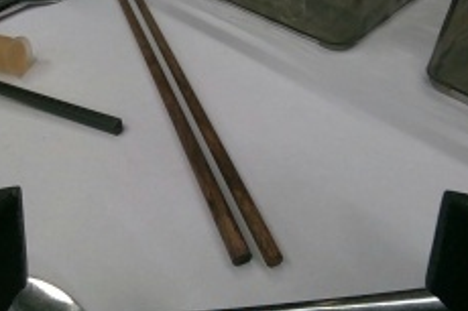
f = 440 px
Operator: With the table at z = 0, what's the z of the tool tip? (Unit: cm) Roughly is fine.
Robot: The tips are 5 centimetres up.
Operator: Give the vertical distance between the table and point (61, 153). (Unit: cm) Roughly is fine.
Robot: It's 0 centimetres up.
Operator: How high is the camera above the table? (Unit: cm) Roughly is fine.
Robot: The camera is at 14 centimetres.
